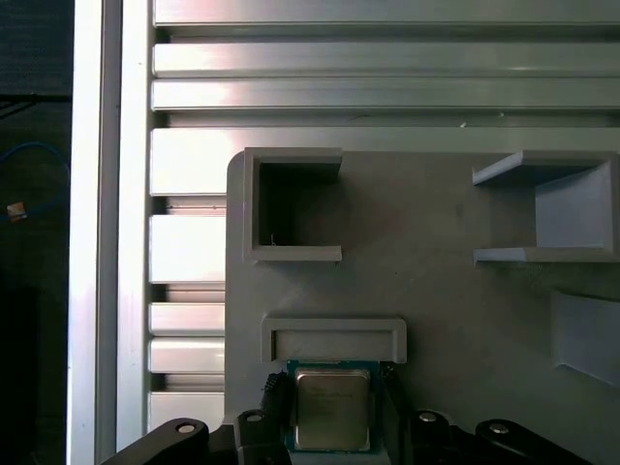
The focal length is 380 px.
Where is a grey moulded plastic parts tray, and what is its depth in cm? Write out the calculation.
Position in the image: (405, 213)
Opposite edges: (226, 303), (551, 308)
Size in the image = √((551 − 226)² + (308 − 303)²) = 325 px
Physical size ≈ 14.1 cm
Distance from the camera = focal length × physical size ÷ size in the image = 380 × 14.1 ÷ 325 = 16.5 cm
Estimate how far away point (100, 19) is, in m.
0.177
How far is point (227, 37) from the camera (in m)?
0.179
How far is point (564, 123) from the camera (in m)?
0.176
